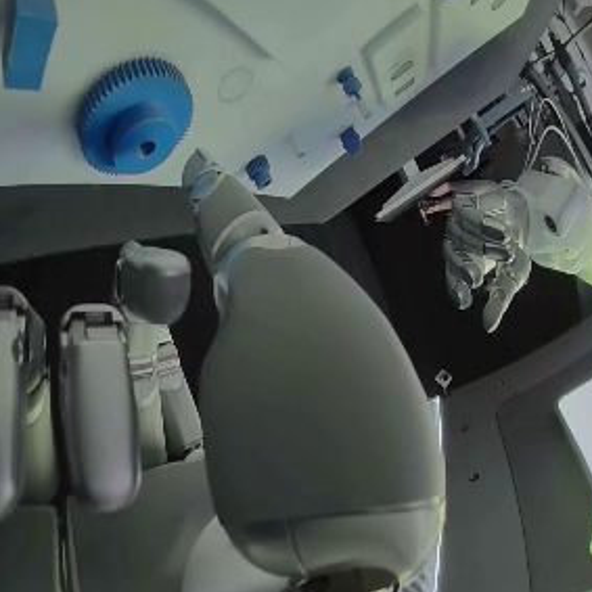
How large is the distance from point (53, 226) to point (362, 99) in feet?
0.93

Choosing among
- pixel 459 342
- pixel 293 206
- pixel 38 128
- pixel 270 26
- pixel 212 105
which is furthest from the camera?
pixel 459 342

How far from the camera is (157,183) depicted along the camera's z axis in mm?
181

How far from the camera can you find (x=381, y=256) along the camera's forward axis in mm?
2714

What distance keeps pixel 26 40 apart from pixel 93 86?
0.177ft

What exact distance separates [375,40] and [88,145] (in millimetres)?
197

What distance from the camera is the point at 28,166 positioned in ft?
0.29

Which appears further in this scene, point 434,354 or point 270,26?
point 434,354

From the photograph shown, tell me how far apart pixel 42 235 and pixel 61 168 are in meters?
0.07

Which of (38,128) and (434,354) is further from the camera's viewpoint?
(434,354)

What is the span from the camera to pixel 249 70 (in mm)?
142

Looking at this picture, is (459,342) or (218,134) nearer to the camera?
(218,134)

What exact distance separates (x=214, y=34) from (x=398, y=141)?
1.430ft

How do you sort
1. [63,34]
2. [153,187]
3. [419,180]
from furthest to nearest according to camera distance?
[419,180]
[153,187]
[63,34]

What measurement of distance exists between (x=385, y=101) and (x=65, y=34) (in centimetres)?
28.2

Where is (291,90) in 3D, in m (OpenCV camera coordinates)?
(0.003, -0.115, 0.183)

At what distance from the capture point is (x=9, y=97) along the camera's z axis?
0.06 metres

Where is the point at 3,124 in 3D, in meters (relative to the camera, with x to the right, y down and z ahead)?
(-0.114, -0.060, 0.064)

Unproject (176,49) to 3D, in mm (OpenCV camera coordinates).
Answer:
(-47, -90, 100)

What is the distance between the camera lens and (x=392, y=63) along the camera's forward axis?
0.20 metres

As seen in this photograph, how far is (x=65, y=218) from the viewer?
144 mm

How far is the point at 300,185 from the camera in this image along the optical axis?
382mm

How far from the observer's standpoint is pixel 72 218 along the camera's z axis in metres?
0.15
